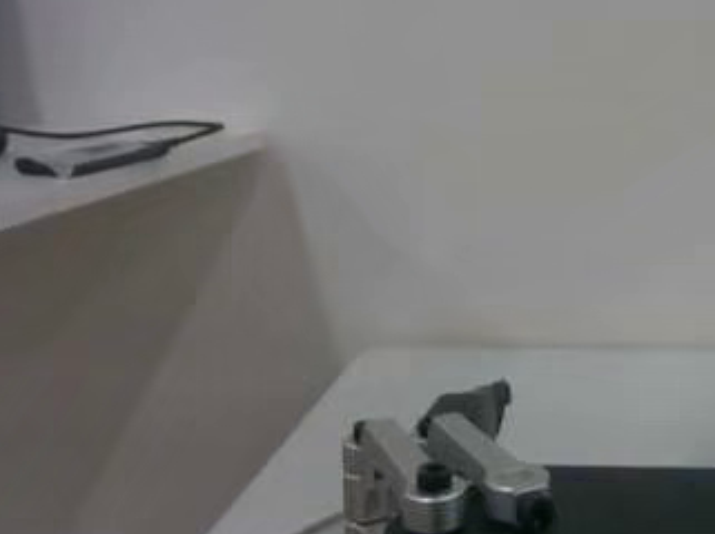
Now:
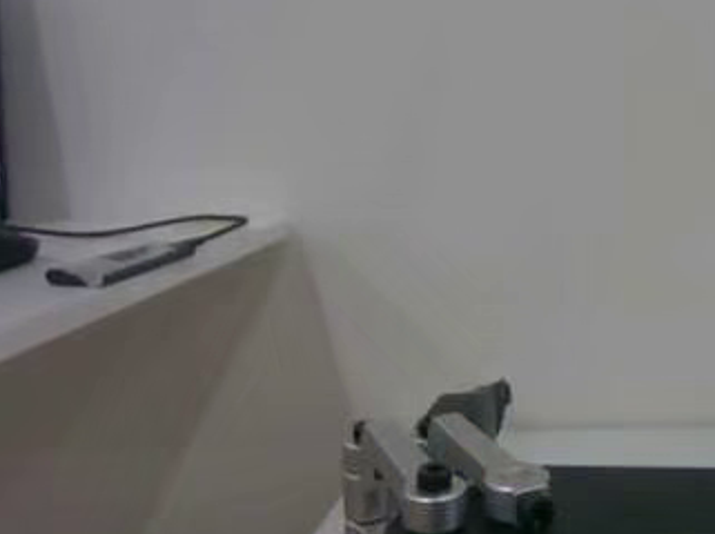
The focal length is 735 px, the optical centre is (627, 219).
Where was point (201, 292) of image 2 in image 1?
[176, 202]
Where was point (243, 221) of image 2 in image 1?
[218, 127]
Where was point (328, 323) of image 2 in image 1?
[305, 237]
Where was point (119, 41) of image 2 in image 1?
out of view
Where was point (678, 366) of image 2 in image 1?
[652, 289]
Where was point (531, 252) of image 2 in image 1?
[510, 171]
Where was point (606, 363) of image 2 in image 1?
[582, 285]
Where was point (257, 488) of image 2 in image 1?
[232, 399]
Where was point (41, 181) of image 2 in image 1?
[8, 82]
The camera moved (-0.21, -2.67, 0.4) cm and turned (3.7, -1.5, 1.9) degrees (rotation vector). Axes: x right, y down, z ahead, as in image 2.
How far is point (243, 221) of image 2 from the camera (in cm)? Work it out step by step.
In image 1: (218, 127)
Lens distortion: small
Without the rotation = (218, 127) rotated by (-3.7, 1.5, -1.9) degrees = (243, 189)
Disparity in y = 189 − 221 = -32 px
Pixels from centre = 189 − 219 = -30 px
Depth = (focal length × move down − pixels from centre × move ahead) ÷ disparity = (735 × (-2.67) − (-30) × 0.4) ÷ (-32) = (-1962.45 − (-12)) ÷ (-32) = -1950.45 ÷ (-32) = 61.0 cm
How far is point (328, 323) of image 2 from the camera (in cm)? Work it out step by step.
In image 1: (305, 237)
Lens distortion: small
Without the rotation = (305, 237) rotated by (-3.7, 1.5, -1.9) degrees = (328, 294)
Disparity in y = 294 − 323 = -29 px
Pixels from centre = 294 − 219 = 75 px
Depth = (focal length × move down − pixels from centre × move ahead) ÷ disparity = (735 × (-2.67) − 75 × 0.4) ÷ (-29) = (-1962.45 − 30) ÷ (-29) = -1992.45 ÷ (-29) = 68.7 cm
